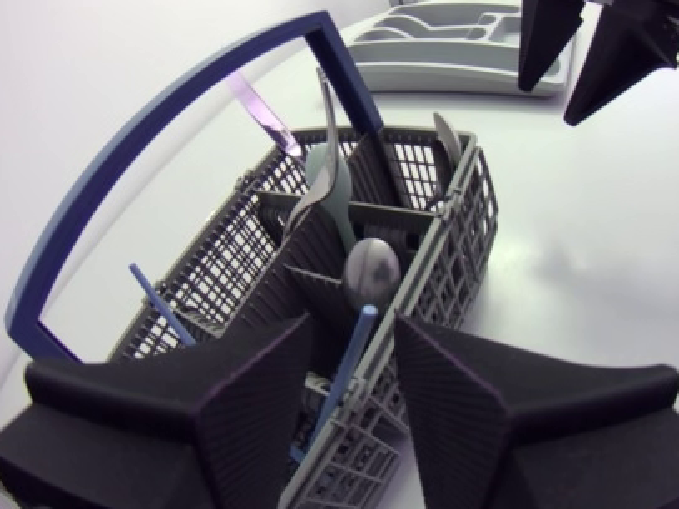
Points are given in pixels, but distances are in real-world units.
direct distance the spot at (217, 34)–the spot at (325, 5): 0.408 m.
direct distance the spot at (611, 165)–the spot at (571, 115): 0.163 m.
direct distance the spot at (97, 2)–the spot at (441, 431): 0.769 m.
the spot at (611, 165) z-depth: 0.283 m.
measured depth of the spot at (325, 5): 0.924 m.
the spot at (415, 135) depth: 0.225 m.
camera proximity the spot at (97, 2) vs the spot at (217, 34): The spot at (97, 2).
